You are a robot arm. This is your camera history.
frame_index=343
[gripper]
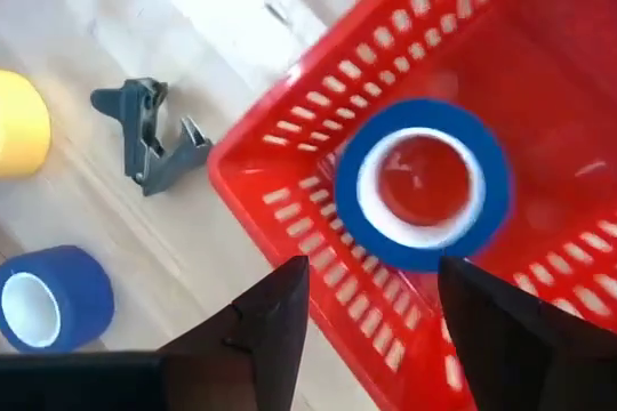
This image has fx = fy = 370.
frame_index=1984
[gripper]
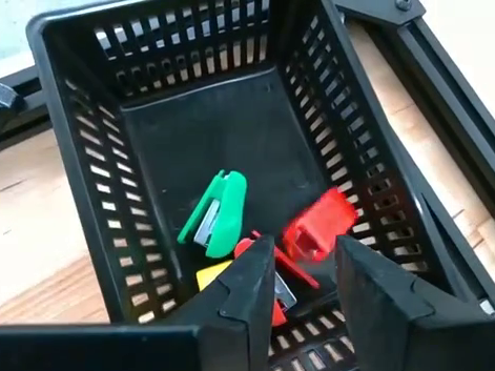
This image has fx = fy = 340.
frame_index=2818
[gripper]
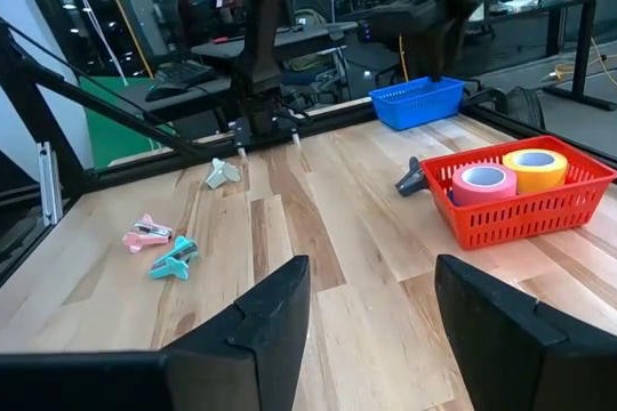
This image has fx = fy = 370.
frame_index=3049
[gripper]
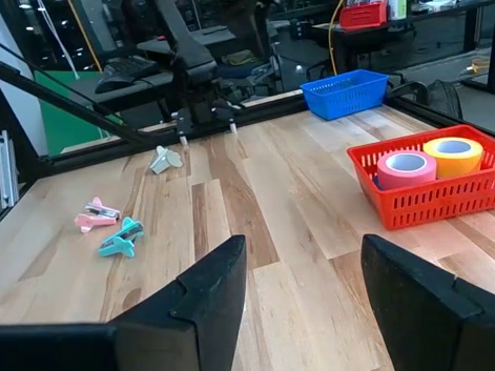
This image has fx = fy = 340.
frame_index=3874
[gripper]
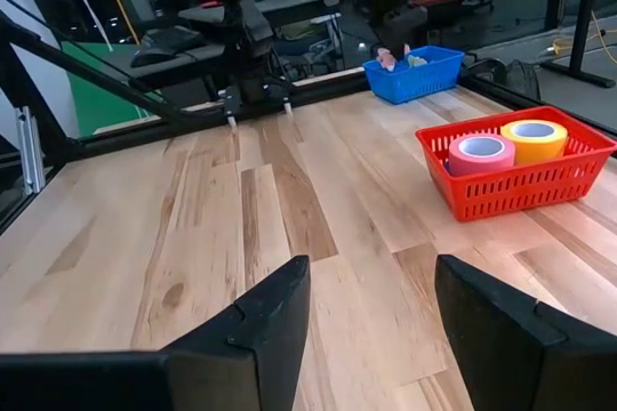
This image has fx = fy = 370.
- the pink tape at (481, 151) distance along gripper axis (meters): 0.258
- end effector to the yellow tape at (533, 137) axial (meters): 0.258
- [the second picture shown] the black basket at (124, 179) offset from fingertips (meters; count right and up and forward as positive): (-0.074, +0.010, +0.040)
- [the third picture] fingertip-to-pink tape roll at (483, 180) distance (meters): 0.296
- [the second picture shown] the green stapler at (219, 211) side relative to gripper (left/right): left
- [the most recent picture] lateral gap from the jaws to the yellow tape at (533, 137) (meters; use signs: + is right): +0.172
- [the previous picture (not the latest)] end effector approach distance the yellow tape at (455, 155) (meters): 0.255
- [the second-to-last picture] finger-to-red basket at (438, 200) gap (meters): 0.279
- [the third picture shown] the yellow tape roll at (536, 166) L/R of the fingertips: right
